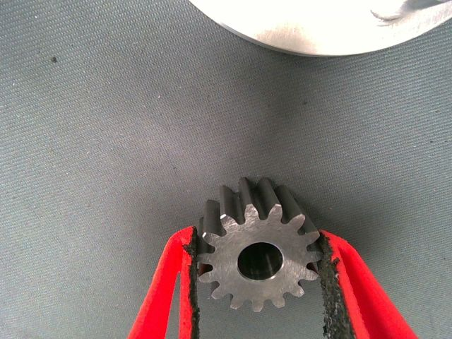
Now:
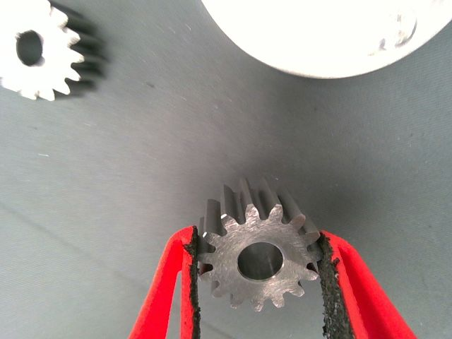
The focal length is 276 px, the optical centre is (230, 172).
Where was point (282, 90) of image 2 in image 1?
[256, 73]
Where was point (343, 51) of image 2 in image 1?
[349, 14]
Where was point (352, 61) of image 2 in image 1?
[361, 31]
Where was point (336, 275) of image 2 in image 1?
on the gripper
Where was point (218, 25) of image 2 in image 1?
out of view
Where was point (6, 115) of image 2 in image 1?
out of view
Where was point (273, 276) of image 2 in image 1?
moved
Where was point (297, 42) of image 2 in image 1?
out of view
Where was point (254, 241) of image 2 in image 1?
moved
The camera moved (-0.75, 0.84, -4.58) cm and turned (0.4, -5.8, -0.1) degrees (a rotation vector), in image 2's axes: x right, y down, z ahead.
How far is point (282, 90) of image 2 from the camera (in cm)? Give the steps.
Same point in image 1: (256, 73)
Lens distortion: small
Corrected for the turn = (256, 73) rotated by (-0.4, 5.8, 0.1) degrees = (285, 74)
Shift in y = 74 - 90 = -16 px
Pixels from centre = 74 - 172 = -98 px
Depth = (focal length * move down - pixels from centre * move ahead) / shift = (276 * 0.84 - (-98) * (-4.58)) / (-16) = (231.84 - 448.84) / (-16) = -217 / (-16) = 13.6 cm
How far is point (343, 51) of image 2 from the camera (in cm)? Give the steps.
Same point in image 1: (349, 14)
Lens distortion: small
Corrected for the turn = (349, 14) rotated by (-0.4, 5.8, 0.1) degrees = (383, 9)
Shift in y = 9 - 51 = -42 px
Pixels from centre = 9 - 172 = -163 px
Depth = (focal length * move down - pixels from centre * move ahead) / shift = (276 * 0.84 - (-163) * (-4.58)) / (-42) = (231.84 - 746.54) / (-42) = -514.7 / (-42) = 12.3 cm
